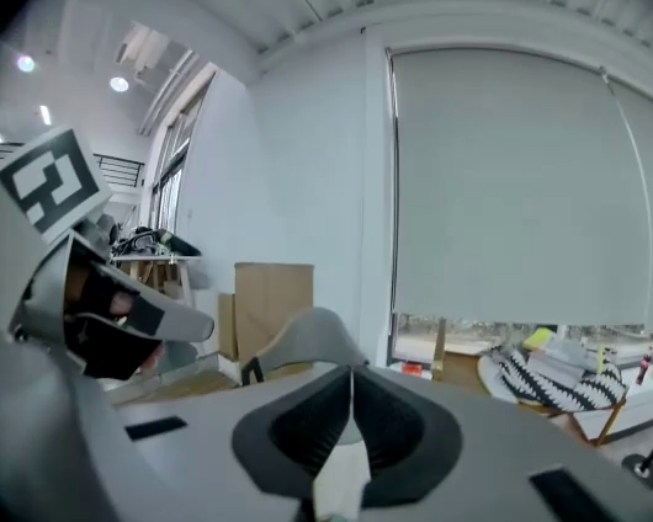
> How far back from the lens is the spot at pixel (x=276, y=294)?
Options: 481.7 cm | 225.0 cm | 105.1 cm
105.1 cm
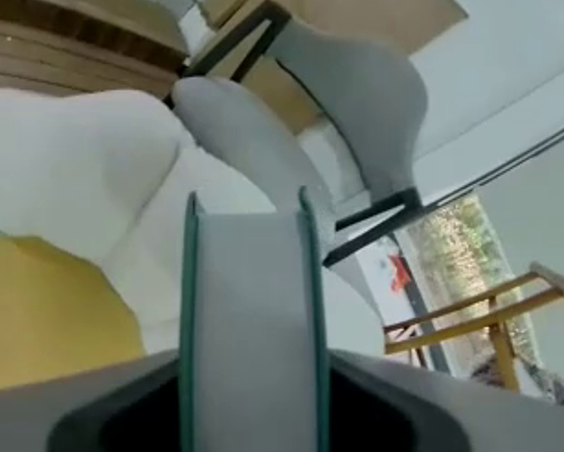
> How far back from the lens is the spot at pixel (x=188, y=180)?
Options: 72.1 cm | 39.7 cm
39.7 cm
